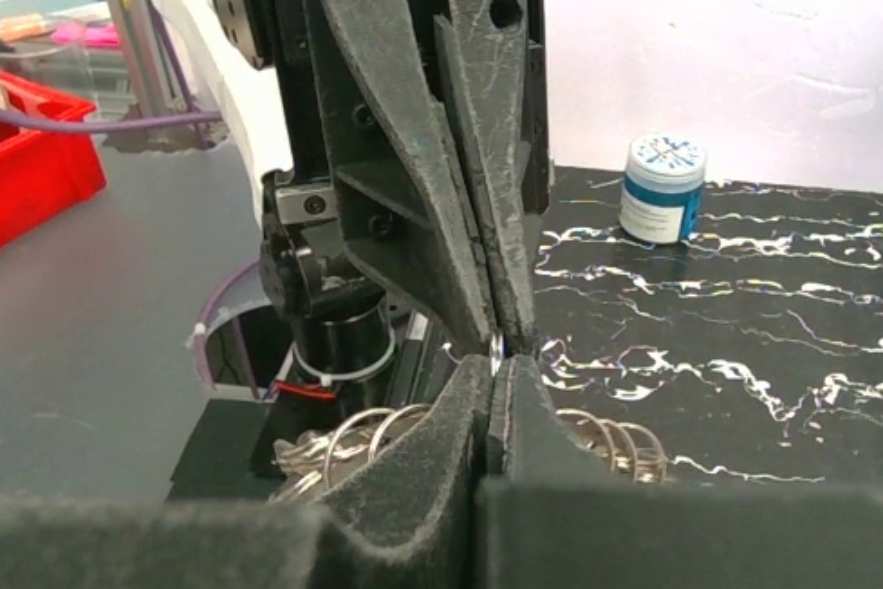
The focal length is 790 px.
Q1. Considering the gripper fingers open to 98 millimeters, is the blue-lidded jar narrow enough to fit between them? Reply YES or NO.
A1. YES.

Q2. Considering only horizontal position, should the blue-lidded jar be moved right or left to be centred in the frame?
A2. Left.

Q3. To bring the blue-lidded jar to the red bin at (17, 176), should the robot move it toward the left or the right side of the image?
A3. Left.

